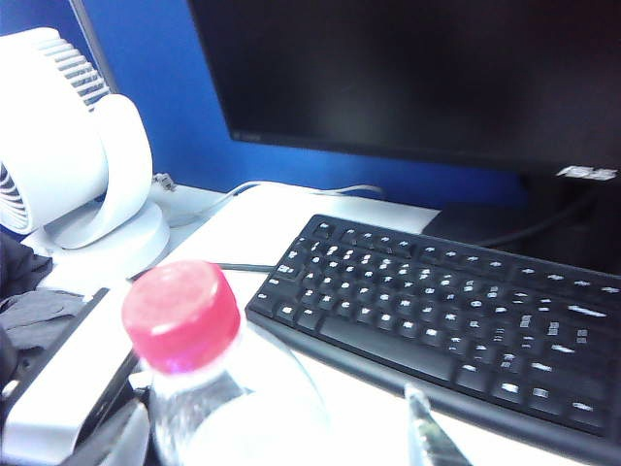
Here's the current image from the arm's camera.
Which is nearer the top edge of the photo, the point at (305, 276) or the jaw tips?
The point at (305, 276)
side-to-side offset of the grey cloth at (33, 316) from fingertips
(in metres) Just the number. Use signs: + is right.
-0.260
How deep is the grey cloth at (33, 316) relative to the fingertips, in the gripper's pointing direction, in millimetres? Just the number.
244
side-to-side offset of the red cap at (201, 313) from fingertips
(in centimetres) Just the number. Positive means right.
-2.1
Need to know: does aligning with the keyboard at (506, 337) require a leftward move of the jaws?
No
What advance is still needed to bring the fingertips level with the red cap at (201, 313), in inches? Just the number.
1.0
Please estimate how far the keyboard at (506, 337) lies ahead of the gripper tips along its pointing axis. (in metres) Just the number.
0.185
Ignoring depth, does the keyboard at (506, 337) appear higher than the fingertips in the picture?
Yes
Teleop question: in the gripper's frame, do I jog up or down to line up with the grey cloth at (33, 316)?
down
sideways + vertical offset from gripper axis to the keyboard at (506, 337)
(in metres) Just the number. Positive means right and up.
[0.149, -0.161]
